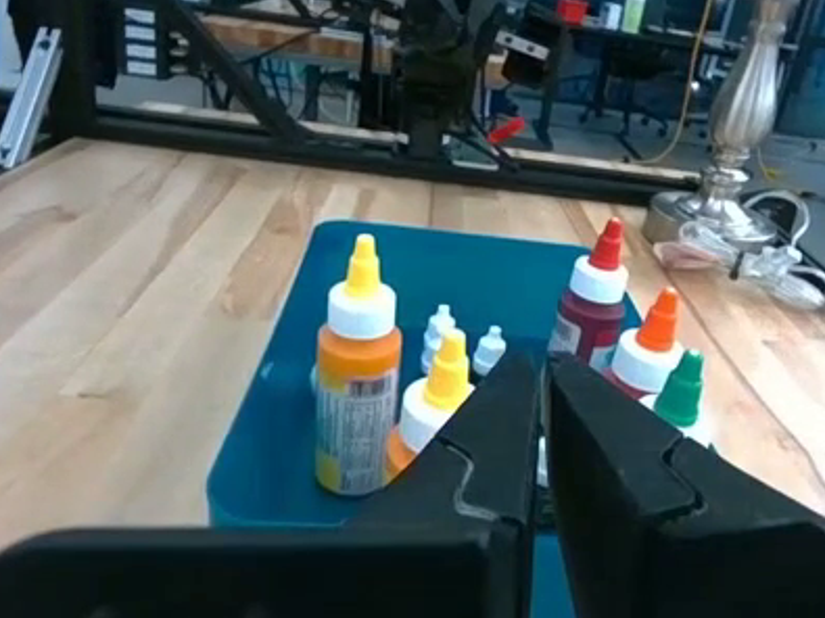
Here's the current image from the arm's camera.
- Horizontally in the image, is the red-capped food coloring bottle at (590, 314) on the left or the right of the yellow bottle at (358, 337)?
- right
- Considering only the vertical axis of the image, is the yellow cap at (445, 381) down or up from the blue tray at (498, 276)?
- down
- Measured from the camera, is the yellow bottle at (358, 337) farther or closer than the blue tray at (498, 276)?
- closer
